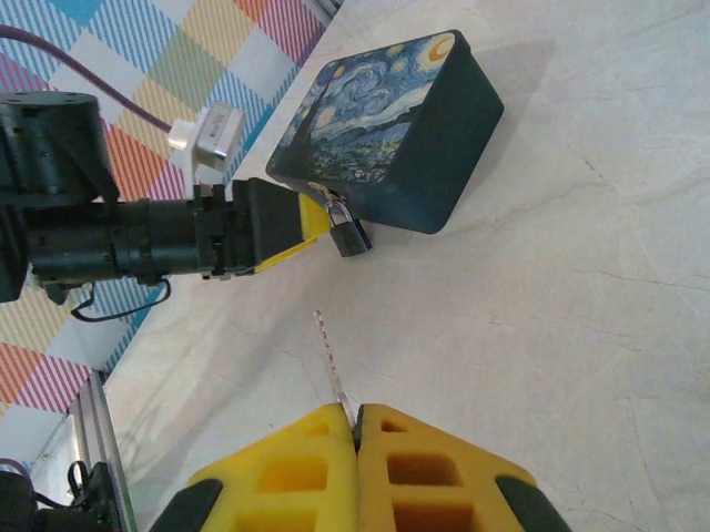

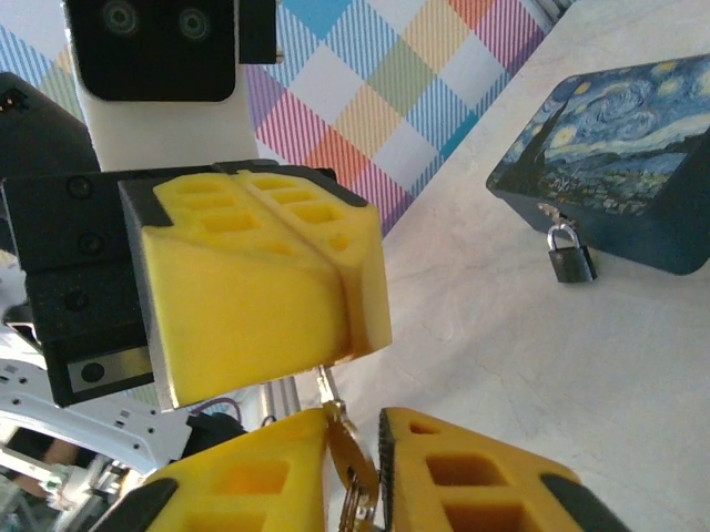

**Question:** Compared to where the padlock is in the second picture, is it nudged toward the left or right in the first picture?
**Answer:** left

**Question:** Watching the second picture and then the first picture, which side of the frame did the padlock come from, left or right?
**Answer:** right

